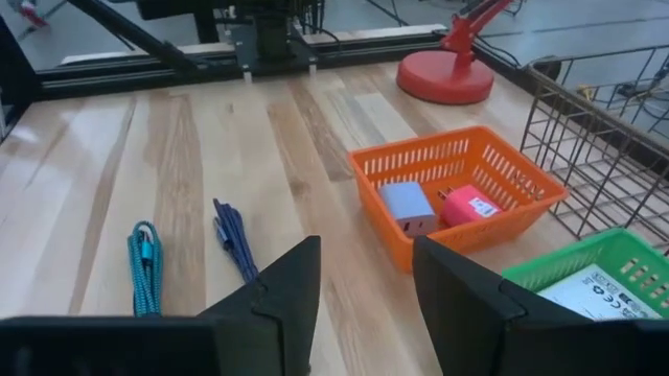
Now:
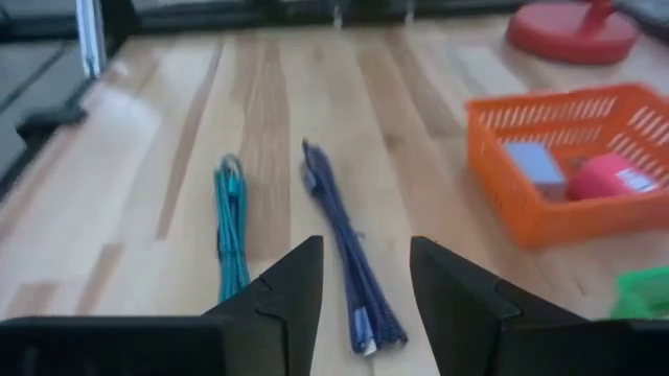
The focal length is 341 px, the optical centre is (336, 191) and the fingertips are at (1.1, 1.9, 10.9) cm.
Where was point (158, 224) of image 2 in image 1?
[73, 294]
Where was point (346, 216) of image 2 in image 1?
[255, 267]
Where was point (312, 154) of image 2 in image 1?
[222, 209]
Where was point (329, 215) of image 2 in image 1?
[240, 268]
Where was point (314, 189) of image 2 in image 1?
[225, 243]
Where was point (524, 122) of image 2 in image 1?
[397, 165]
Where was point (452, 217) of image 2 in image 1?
[349, 254]
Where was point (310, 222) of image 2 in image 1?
[224, 276]
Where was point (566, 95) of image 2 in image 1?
[429, 140]
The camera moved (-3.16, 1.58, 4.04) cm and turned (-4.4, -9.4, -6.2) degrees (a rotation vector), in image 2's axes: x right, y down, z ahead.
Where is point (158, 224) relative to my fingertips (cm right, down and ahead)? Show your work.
Same point in image 1: (73, 294)
Lens distortion: small, but the shift is too small to rely on once the turn is undone
Depth by eye ≈ 25.3 cm
Right of the camera = (x - centre x) · depth / focal length = (158 - 336) · 25.3 / 341 = -13.2 cm
Down from the camera = (y - centre y) · depth / focal length = (224 - 191) · 25.3 / 341 = 2.4 cm
From the fingertips = (right, down, depth) - fingertips = (-13.2, 2.4, 25.3) - (1.1, 1.9, 10.9) = (-14.3, 0.5, 14.4) cm
Is that point where the fingertips would close? no
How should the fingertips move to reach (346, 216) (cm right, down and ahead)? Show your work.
Same point in image 1: (255, 267)
Lens distortion: small
With the camera's turn undone = (255, 267) rotated by (4.4, 9.4, 6.2) degrees = (307, 232)
Shift in x = 307 - 346 = -39 px
Pixels from centre = 307 - 336 = -29 px
Depth = (focal length · move right - pixels from centre · move ahead) / shift = (341 · (-3.16) - (-29) · 4.04) / (-39) = (-1077.56 - (-117.16)) / (-39) = -960.4 / (-39) = 24.6 cm
Right of the camera = (x - centre x) · depth / focal length = (346 - 336) · 24.6 / 341 = 0.7 cm
Down from the camera = (y - centre y) · depth / focal length = (216 - 191) · 24.6 / 341 = 1.8 cm
From the fingertips = (right, down, depth) - fingertips = (0.7, 1.8, 24.6) - (1.1, 1.9, 10.9) = (-0.4, -0.1, 13.7) cm
Is that point where the fingertips would close? no
